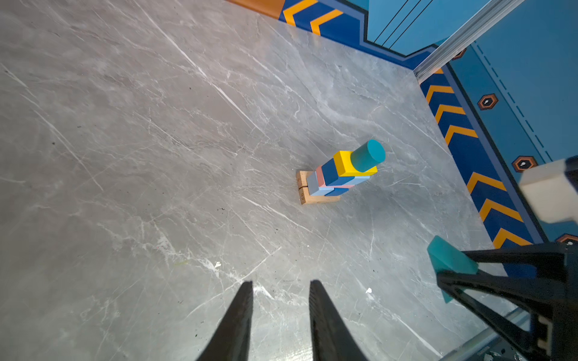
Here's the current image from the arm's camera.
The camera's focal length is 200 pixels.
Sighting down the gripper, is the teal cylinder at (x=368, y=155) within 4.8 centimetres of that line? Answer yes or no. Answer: No
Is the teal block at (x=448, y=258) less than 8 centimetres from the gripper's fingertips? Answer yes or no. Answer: No
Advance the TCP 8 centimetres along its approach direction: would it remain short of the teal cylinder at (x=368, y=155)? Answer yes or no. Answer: Yes
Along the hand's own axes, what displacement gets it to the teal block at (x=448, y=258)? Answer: Right 16.6 centimetres, down 6.9 centimetres, forward 8.0 centimetres
